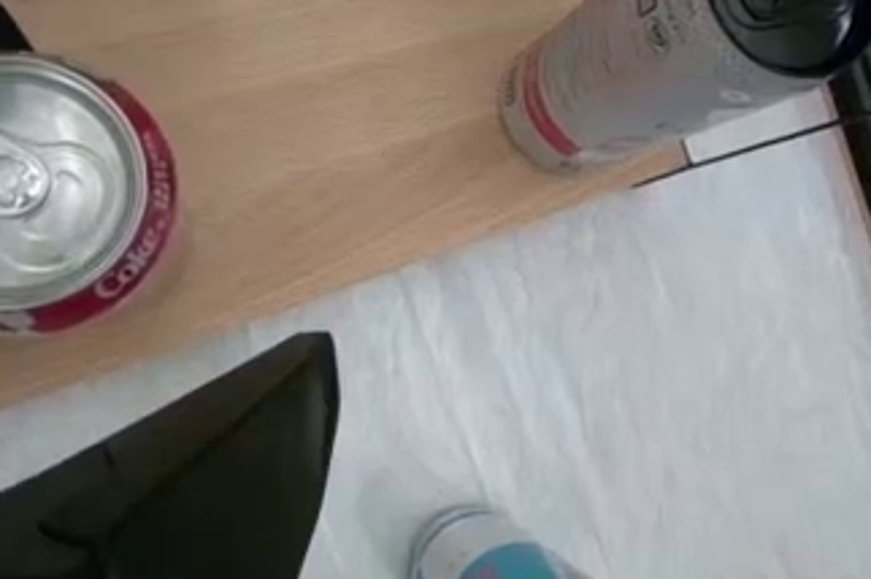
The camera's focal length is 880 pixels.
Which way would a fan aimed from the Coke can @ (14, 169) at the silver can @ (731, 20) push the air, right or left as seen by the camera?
right
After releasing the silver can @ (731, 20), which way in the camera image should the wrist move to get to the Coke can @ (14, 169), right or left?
left
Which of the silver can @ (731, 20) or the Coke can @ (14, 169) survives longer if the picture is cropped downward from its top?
the Coke can
